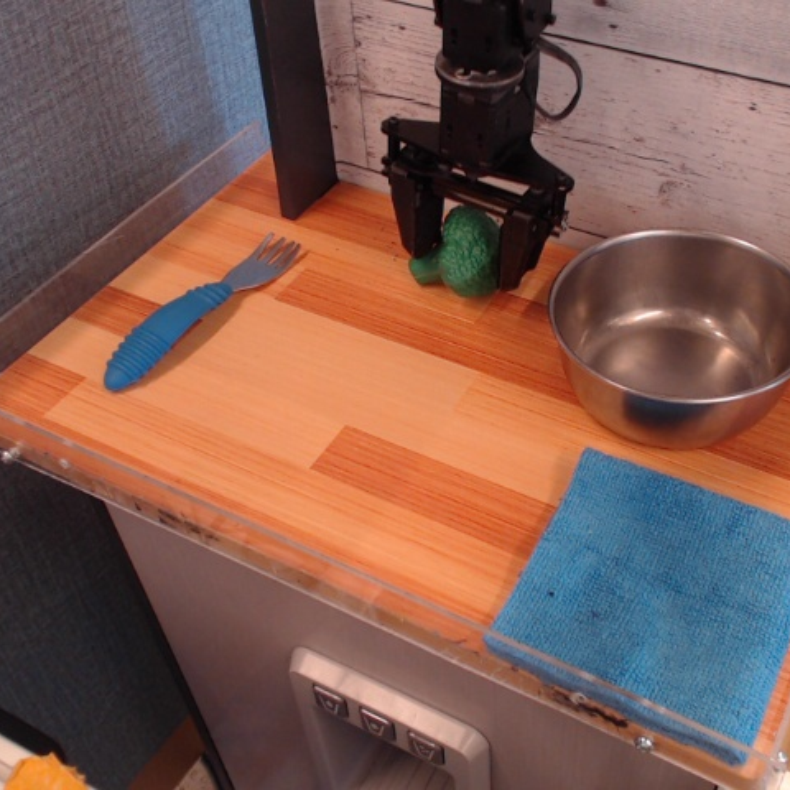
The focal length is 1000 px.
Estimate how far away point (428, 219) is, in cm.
52.3
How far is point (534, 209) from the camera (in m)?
0.470
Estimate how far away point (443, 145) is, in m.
0.469
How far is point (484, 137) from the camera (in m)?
0.454
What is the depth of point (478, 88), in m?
0.431
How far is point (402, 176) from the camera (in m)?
0.490
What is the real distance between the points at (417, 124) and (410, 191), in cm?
3.3
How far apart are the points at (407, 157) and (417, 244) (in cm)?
4.9
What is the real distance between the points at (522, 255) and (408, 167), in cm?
7.1
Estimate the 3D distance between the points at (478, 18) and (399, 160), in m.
0.095
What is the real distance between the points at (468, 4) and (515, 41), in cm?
2.8
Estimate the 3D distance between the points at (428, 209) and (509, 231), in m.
0.060
